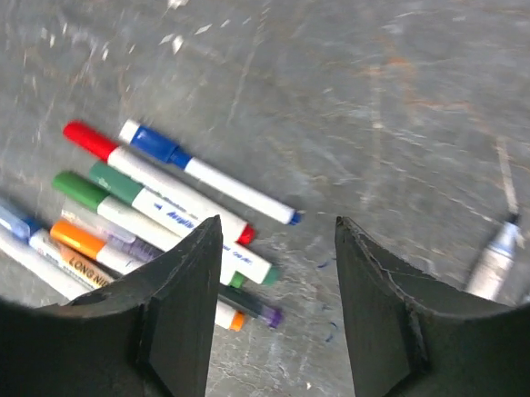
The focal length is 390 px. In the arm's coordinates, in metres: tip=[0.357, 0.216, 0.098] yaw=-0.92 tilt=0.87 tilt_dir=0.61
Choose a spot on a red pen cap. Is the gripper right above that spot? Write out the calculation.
Red pen cap: at (77, 131)
Going straight down, the gripper lands at: (274, 205)
Offset right in the image ≈ -0.111 m
Offset up in the image ≈ 0.043 m
Image right, in the arm's axes = (cos(yaw), sin(yaw)) = (cos(-0.92), sin(-0.92)) = (0.606, -0.796)
Image up, in the arm's axes = (-sin(yaw), cos(yaw)) = (0.796, 0.606)
Move = offset right × image right + offset up × image up = -0.111 × (0.606, -0.796) + 0.043 × (0.796, 0.606) = (-0.033, 0.114) m
New position = tip + move = (0.357, 0.216) + (-0.033, 0.114) = (0.324, 0.330) m
Distance to move = √((-0.033)² + 0.114²) = 0.119 m
Lined up (within 0.02 m)? 0.119 ≥ 0.02, so no
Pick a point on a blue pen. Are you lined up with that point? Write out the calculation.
Blue pen: at (142, 137)
Going straight down, the gripper lands at: (274, 205)
Offset right in the image ≈ -0.075 m
Offset up in the image ≈ 0.039 m
Image right, in the arm's axes = (cos(yaw), sin(yaw)) = (cos(-0.92), sin(-0.92)) = (0.606, -0.796)
Image up, in the arm's axes = (-sin(yaw), cos(yaw)) = (0.796, 0.606)
Move = offset right × image right + offset up × image up = -0.075 × (0.606, -0.796) + 0.039 × (0.796, 0.606) = (-0.014, 0.083) m
New position = tip + move = (0.357, 0.216) + (-0.014, 0.083) = (0.343, 0.299) m
Distance to move = √((-0.014)² + 0.083²) = 0.084 m
Lined up (within 0.02 m)? 0.084 ≥ 0.02, so no
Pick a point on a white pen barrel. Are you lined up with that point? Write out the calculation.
White pen barrel: at (198, 169)
Going straight down, the gripper lands at: (274, 205)
Offset right in the image ≈ -0.043 m
Offset up in the image ≈ 0.021 m
Image right, in the arm's axes = (cos(yaw), sin(yaw)) = (cos(-0.92), sin(-0.92)) = (0.606, -0.796)
Image up, in the arm's axes = (-sin(yaw), cos(yaw)) = (0.796, 0.606)
Move = offset right × image right + offset up × image up = -0.043 × (0.606, -0.796) + 0.021 × (0.796, 0.606) = (-0.009, 0.047) m
New position = tip + move = (0.357, 0.216) + (-0.009, 0.047) = (0.348, 0.263) m
Distance to move = √((-0.009)² + 0.047²) = 0.048 m
Lined up (within 0.02 m)? 0.048 ≥ 0.02, so no
